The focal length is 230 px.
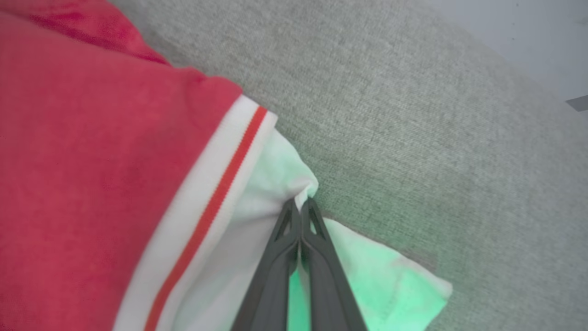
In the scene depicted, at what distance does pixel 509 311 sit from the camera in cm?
10.4

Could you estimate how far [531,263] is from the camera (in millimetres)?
107

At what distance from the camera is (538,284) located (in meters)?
0.107

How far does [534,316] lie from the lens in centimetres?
10.7

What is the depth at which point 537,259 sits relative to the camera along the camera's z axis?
4.25 inches

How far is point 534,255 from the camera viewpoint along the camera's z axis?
0.108 meters

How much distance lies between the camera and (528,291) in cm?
10.6
